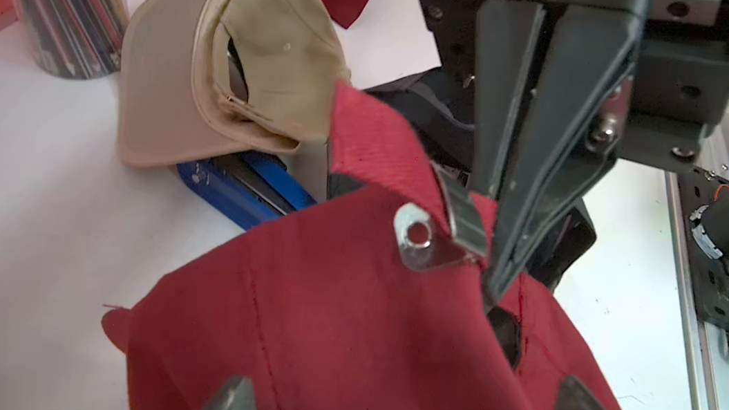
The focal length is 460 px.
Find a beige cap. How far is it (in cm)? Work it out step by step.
Pixel: (251, 1)
Edges: (121, 57), (336, 36)
Size in pixels = sqrt((336 - 121)^2 + (57 - 36)^2) = 216 px
Physical size: about 20.2 cm
Depth = focal length * physical size / size in pixels = 460 * 20.2 / 216 = 43.0 cm
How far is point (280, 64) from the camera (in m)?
0.474
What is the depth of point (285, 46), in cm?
47.9
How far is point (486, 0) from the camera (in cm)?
15.1
